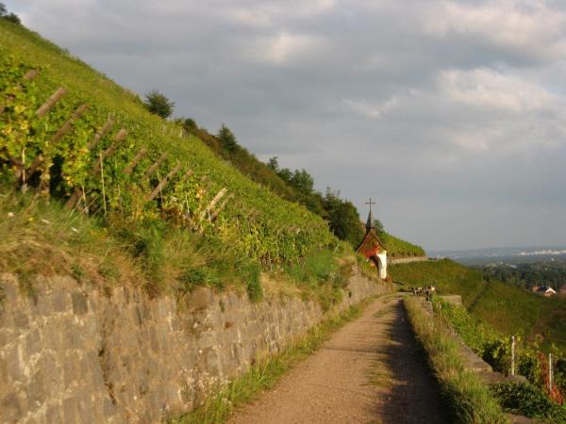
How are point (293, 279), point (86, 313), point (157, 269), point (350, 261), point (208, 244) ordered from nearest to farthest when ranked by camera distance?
point (86, 313)
point (157, 269)
point (208, 244)
point (293, 279)
point (350, 261)

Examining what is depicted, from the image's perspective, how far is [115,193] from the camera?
8852 millimetres

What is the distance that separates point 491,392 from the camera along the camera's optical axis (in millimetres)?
7941

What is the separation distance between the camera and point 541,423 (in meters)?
6.66

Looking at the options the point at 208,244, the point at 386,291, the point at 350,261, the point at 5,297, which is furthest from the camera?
the point at 386,291

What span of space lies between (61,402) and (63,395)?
0.24 feet

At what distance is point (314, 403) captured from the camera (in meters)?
8.28

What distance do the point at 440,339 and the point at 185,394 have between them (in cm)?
655

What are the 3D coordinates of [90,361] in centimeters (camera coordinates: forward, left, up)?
(536, 176, -136)

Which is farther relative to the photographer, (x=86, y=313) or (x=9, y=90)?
(x=9, y=90)

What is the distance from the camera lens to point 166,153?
35.2ft

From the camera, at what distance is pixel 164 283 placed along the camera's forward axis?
7078 mm

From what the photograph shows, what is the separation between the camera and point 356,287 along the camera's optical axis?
29.4m

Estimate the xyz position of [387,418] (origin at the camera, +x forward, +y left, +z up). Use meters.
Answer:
(7.47, -1.33, -2.63)

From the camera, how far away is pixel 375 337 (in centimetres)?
1540

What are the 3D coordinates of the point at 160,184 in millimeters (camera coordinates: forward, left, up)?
(10328, 2149, 489)

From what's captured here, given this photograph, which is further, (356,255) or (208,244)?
(356,255)

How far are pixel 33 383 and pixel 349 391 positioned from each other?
5552mm

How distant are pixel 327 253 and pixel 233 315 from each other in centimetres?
1645

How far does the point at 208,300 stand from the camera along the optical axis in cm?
833

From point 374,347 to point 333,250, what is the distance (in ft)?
53.3

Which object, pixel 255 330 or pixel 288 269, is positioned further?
pixel 288 269

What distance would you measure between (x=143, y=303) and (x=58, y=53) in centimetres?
4909
